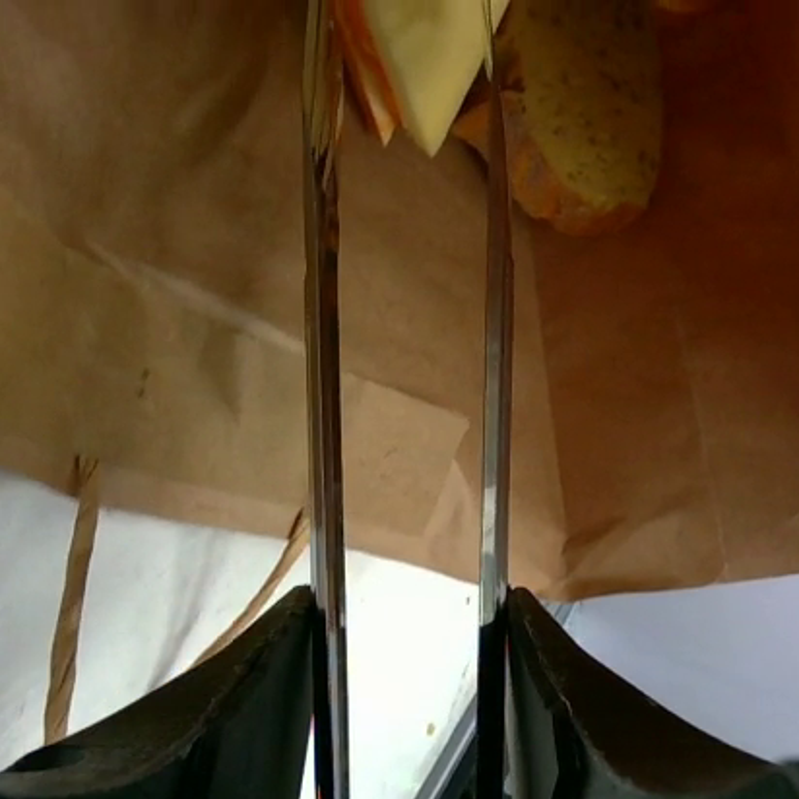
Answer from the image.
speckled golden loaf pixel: (x=590, y=107)
